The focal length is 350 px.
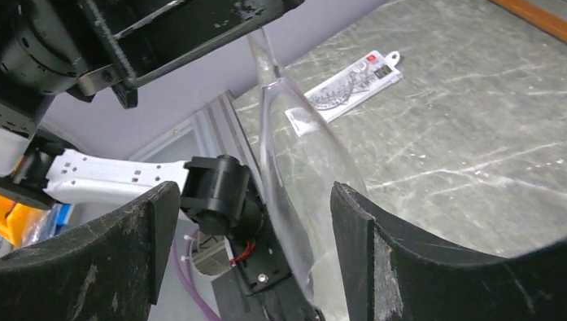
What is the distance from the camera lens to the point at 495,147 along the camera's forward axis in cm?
44.5

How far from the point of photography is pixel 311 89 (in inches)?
24.40

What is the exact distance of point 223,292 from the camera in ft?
1.61

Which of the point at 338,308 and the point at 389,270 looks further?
the point at 338,308

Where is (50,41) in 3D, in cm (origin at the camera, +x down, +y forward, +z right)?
(-6.5, 18.5, -12.8)

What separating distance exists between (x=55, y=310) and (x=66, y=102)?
0.66 metres

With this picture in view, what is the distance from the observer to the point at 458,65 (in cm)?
52.4

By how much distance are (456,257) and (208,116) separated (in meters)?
0.66

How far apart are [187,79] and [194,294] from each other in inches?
15.01

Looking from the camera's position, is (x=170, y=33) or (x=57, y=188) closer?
(x=170, y=33)

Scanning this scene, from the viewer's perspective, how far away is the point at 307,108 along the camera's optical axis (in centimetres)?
15.8

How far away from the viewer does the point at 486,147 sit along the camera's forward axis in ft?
1.48

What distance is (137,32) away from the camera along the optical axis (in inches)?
6.25

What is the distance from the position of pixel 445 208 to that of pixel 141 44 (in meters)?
0.39

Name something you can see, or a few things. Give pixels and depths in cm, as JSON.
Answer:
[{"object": "worktop", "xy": [487, 140], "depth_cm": 45.3}, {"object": "white card", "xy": [346, 90], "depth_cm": 58.1}, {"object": "wooden shelf rack", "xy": [526, 10], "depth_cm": 50.0}]

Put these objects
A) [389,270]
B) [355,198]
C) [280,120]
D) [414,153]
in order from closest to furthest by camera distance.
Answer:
[389,270] < [355,198] < [280,120] < [414,153]

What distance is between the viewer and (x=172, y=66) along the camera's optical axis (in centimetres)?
16.1

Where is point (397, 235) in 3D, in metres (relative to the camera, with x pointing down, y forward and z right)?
(0.018, 0.088, 0.028)
